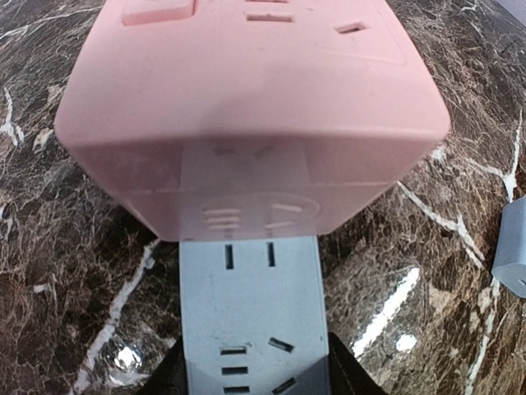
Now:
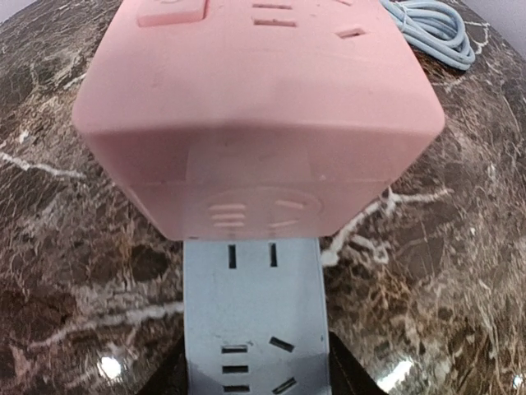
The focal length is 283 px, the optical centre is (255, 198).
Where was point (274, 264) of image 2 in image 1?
moved
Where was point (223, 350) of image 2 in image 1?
moved
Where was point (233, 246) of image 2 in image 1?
moved
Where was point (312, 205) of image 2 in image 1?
moved
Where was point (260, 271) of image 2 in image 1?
moved
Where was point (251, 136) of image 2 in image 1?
moved
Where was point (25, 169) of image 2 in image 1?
[67, 15]
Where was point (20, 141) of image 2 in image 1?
[60, 10]
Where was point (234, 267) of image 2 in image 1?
moved
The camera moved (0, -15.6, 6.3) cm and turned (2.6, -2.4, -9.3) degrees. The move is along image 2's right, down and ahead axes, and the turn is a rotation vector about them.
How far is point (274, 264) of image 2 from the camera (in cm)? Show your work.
Match in image 1: it moved, so can't triangulate
Depth by eye ≈ 8.1 cm
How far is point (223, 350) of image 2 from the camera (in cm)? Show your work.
Match in image 1: it moved, so can't triangulate
Depth by eye ≈ 7.3 cm
